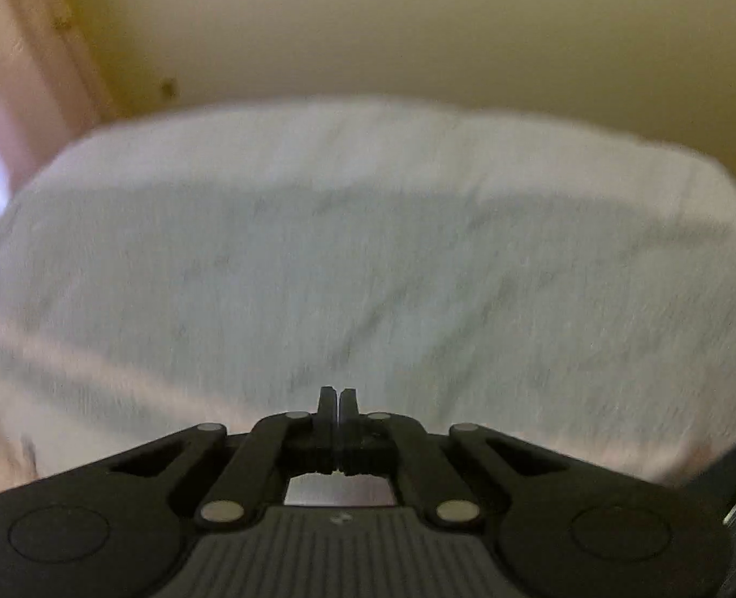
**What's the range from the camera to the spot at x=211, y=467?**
0.080 metres

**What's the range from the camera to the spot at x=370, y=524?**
0.060 metres

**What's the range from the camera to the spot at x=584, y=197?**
0.421 metres

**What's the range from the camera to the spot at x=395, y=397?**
0.320 metres

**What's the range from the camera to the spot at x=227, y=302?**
0.409 metres

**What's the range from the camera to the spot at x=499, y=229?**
0.412 metres

